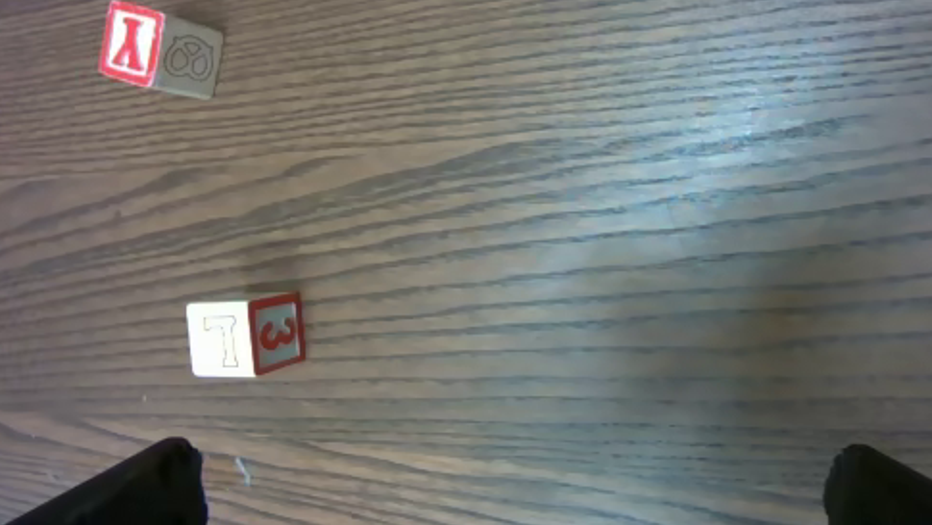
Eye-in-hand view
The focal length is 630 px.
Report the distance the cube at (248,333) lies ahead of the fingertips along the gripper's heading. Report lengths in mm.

Looks like 127 millimetres.

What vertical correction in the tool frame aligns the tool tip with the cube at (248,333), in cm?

Go 5.6 centimetres down.

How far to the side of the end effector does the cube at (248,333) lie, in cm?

I'd say 10.7 centimetres left.

